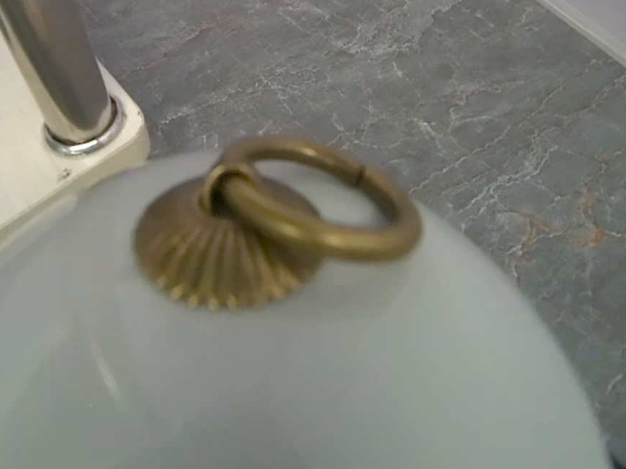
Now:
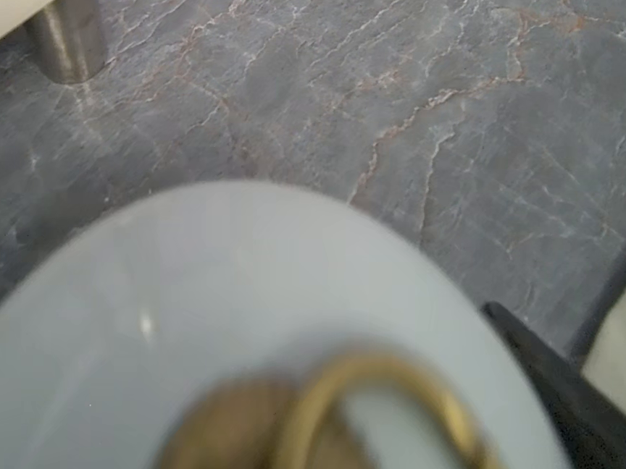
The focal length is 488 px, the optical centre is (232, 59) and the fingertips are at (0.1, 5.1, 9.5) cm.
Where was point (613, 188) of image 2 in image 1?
[595, 432]
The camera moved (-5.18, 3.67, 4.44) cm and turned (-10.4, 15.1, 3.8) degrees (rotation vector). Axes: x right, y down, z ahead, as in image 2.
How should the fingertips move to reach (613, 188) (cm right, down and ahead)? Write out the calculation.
Same point in image 1: (595, 432)
Lens distortion: small
With the camera's turn undone = (595, 432) rotated by (10.4, -15.1, -3.8) degrees = (416, 255)
Disparity in x = 416 - 613 = -197 px
Pixels from centre = 416 - 232 = 184 px
Depth = (focal length * move right - pixels from centre * move ahead) / disparity = (488 * (-5.18) - 184 * 4.44) / (-197) = (-2527.84 - 816.96) / (-197) = -3344.8 / (-197) = 17.0 cm
Right of the camera ≈ 13.3 cm
Down from the camera ≈ 4.2 cm
Offset = (right, down, depth) - fingertips = (13.3, 4.2, 17.0) - (0.1, 5.1, 9.5) = (13.2, -0.9, 7.5) cm
If I closed now, would that point be between the fingertips? no
